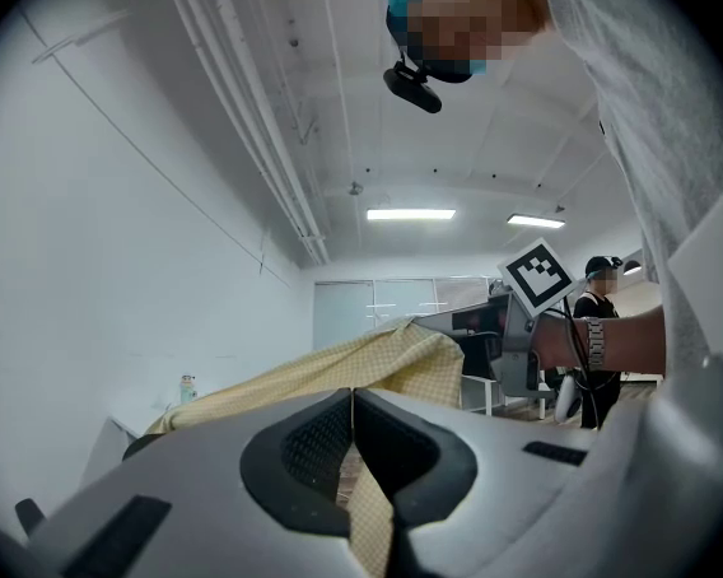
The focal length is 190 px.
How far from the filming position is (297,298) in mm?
3225

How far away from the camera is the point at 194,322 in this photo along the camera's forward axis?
1088mm

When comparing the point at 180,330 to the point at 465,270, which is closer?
the point at 180,330

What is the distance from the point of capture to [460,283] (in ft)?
11.223

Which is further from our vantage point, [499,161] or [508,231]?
[508,231]

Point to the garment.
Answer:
(326, 373)

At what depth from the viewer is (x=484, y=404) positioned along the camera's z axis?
2.700 metres

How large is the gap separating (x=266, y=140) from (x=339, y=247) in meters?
2.452

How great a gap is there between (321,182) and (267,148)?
1.593 meters

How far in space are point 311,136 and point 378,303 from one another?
108.06 inches

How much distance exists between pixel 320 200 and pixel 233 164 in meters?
1.316

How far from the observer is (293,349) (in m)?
2.860

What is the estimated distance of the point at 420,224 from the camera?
361.6 cm

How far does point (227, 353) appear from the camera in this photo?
1400 mm

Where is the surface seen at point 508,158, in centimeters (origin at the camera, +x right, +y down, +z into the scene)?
(234.0, -207.2, 231.7)

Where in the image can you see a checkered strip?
(372, 520)

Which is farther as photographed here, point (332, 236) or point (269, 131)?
point (332, 236)

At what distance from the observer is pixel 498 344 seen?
0.625 ft

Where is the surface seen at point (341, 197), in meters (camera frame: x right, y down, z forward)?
(-0.320, -1.539, 3.064)
